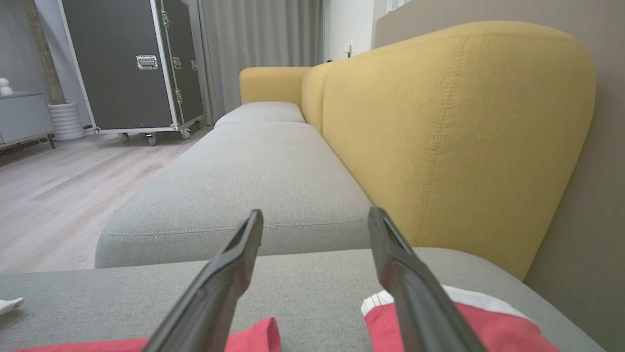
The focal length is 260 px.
Input: Tell me how far into the scene the yellow backrest located at x=449, y=132 sits, measured from the camera. Answer in cm. Answer in JSON.
Output: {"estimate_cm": 40.8}
Input: Do you think the black wheeled case located at x=127, y=59 or the point at x=228, y=200 is closer to the camera? Answer in JSON.
Output: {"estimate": "point at x=228, y=200"}
Input: Can you tell how far the point at x=203, y=1 is from the camera (cm)? Answer in JSON.
Output: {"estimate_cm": 297.3}
